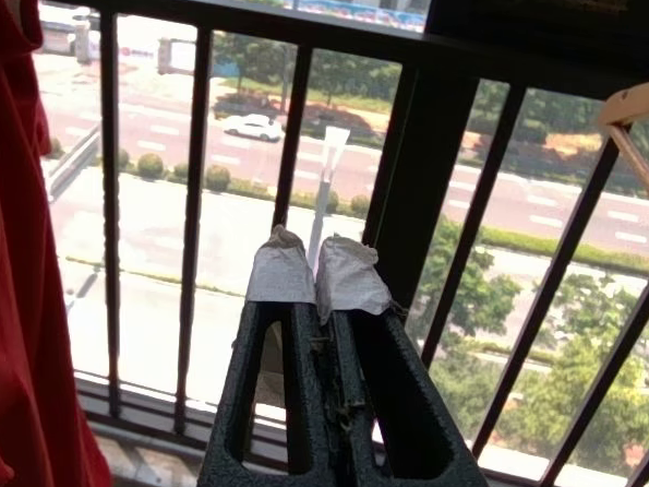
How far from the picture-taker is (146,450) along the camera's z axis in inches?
51.12

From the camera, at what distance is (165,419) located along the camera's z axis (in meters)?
1.307

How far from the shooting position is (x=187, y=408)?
129.4 centimetres

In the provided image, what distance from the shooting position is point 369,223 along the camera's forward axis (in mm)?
996
